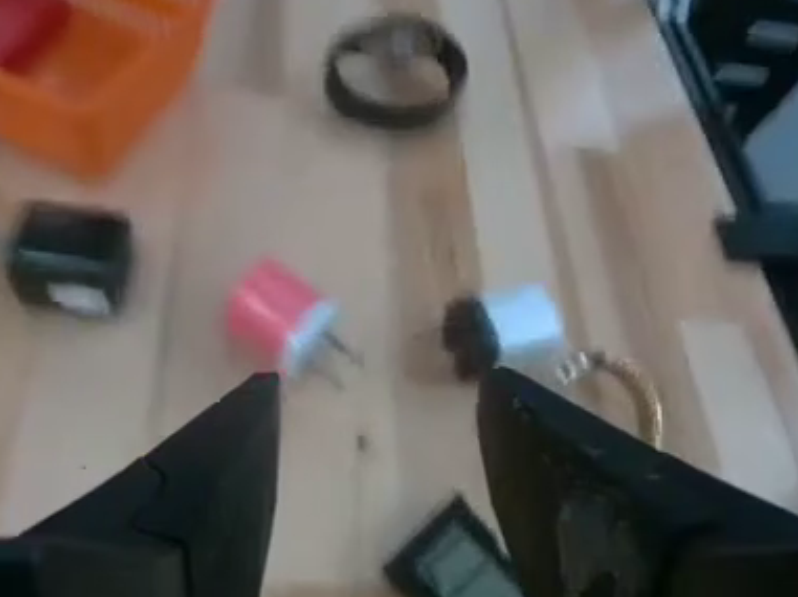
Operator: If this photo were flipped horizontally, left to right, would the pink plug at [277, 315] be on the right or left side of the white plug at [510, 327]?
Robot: Right.
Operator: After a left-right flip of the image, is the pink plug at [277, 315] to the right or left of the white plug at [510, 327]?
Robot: Right.
